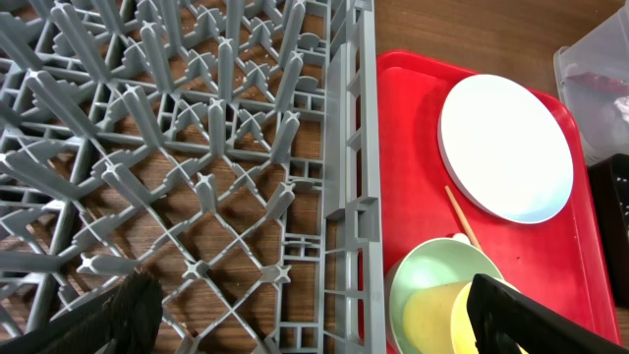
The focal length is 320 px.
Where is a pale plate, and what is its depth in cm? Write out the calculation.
Pixel: (503, 144)
Endpoints: (449, 94), (562, 208)
Apparent span = sqrt((562 - 449)^2 + (208 - 94)^2) = 161 px
Physical span: about 18.1 cm
Depth = focal length * physical span / apparent span = 320 * 18.1 / 161 = 36.0 cm
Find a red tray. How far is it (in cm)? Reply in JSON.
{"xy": [546, 254], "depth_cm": 35.9}
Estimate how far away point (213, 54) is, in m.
0.317
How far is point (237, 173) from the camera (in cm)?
27.9
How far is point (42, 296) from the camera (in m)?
0.217
